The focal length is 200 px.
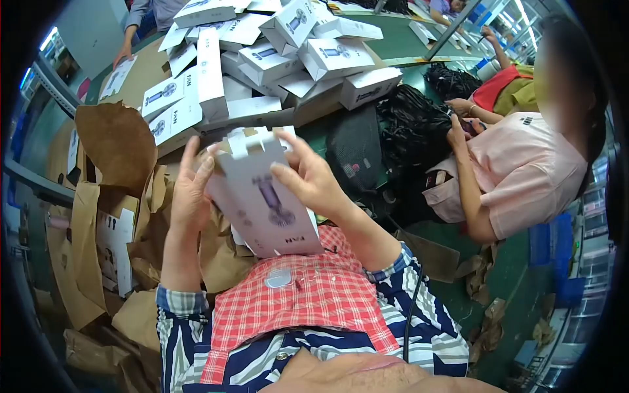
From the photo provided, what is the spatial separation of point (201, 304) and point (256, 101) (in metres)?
0.454

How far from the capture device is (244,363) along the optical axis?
0.502 ft

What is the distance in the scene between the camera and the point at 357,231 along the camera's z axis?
0.272 metres

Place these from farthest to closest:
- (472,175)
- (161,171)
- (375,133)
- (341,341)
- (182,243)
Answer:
1. (375,133)
2. (472,175)
3. (161,171)
4. (182,243)
5. (341,341)

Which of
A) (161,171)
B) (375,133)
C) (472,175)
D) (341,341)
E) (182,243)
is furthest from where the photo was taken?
(375,133)

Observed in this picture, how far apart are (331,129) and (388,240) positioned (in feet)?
1.317

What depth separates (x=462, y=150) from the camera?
407 mm

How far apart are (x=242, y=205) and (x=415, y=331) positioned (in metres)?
0.305

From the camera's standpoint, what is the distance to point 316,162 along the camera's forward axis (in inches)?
9.72

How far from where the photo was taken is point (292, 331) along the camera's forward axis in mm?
198

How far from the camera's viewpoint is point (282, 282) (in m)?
0.293

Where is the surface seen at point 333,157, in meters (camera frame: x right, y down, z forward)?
(0.050, -0.102, 0.539)

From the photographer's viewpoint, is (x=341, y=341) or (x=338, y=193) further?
(x=338, y=193)

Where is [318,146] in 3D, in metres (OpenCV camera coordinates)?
(0.012, -0.146, 0.596)

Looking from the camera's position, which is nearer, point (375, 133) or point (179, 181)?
point (179, 181)

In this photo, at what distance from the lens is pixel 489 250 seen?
150.0 centimetres

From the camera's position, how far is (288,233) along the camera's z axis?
367 millimetres

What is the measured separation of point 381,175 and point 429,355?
517 mm

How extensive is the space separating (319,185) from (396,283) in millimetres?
196

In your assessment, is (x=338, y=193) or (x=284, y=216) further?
(x=284, y=216)

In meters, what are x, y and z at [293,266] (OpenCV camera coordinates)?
(-0.038, 0.128, 0.348)

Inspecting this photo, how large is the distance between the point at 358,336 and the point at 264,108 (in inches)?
18.68

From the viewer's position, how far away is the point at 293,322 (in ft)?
0.643
